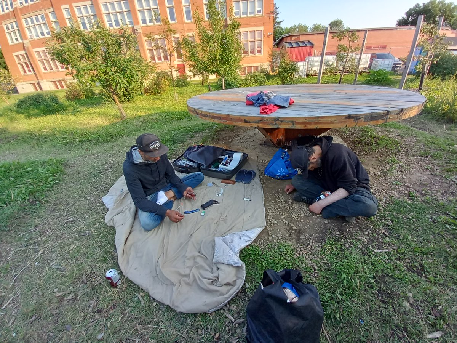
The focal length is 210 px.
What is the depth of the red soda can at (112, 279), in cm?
178.0
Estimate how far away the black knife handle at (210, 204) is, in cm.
253.9
